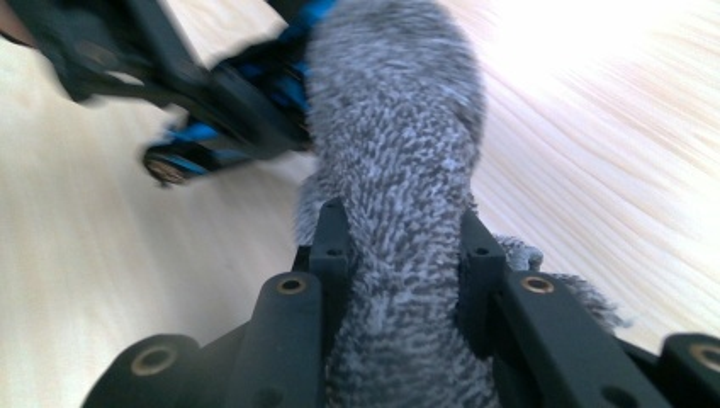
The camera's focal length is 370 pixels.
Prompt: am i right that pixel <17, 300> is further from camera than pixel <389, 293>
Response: Yes.

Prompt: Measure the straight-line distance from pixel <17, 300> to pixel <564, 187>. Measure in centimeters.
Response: Roughly 33cm.

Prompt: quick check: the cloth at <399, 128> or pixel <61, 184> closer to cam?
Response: The cloth at <399, 128>.

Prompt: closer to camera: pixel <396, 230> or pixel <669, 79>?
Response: Pixel <396, 230>.

